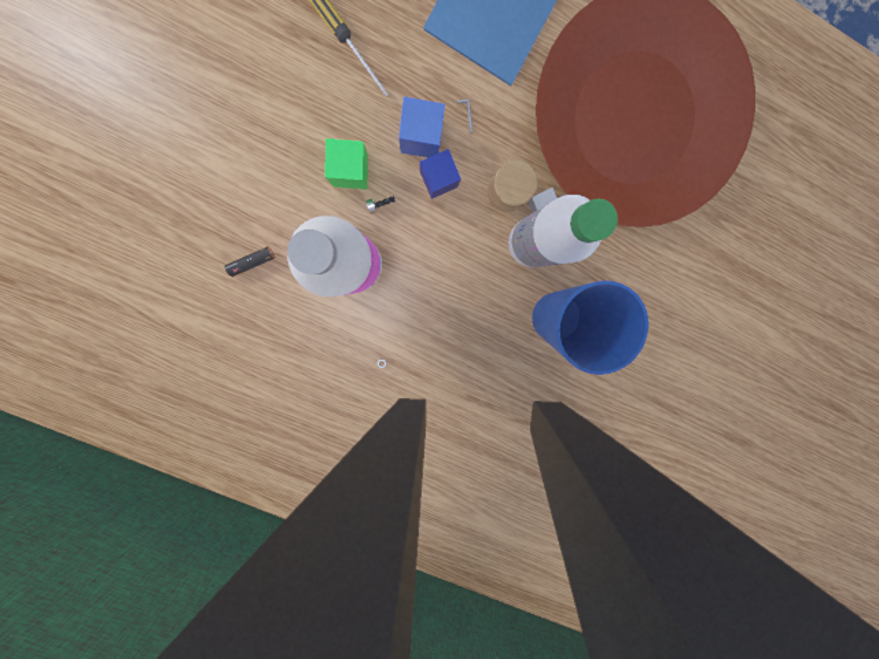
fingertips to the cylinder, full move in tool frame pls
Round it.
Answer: 6 centimeters to the right, then 6 centimeters up, then 31 centimeters forward
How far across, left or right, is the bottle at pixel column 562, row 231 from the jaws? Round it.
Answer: 8 centimeters to the right
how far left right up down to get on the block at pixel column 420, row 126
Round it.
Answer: 3 centimeters to the left, then 12 centimeters up
